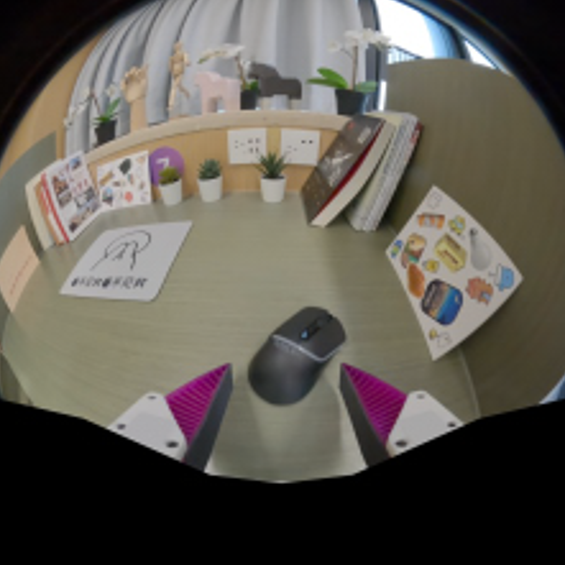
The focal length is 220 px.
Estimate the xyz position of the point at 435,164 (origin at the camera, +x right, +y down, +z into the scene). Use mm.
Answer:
(236, -180, 244)

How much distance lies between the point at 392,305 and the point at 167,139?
576mm

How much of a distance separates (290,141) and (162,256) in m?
0.357

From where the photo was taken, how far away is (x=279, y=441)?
155 mm

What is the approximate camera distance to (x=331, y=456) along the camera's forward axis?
0.468ft

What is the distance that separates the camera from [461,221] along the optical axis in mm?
206

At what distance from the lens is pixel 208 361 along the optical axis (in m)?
0.208

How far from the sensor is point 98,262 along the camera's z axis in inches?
12.27

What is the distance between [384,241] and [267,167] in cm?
28.1

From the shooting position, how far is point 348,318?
253mm

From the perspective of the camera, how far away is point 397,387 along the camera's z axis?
0.189 metres

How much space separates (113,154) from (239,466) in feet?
2.306

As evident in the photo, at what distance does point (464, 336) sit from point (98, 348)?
0.428 m

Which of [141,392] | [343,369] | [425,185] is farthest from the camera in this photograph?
[425,185]

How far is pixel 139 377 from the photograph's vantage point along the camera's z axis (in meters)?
0.183

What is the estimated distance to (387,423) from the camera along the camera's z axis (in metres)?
0.077

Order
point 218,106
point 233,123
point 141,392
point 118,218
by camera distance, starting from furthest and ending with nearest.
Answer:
point 218,106
point 118,218
point 233,123
point 141,392

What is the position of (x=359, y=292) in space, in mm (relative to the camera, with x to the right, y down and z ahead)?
(101, 14, 283)

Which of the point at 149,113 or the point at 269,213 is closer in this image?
the point at 269,213

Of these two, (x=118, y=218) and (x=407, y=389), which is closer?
(x=407, y=389)

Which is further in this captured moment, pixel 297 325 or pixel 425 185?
pixel 425 185

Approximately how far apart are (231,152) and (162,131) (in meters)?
0.190

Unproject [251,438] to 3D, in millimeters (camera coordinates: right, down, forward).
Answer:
(-26, 133, 155)
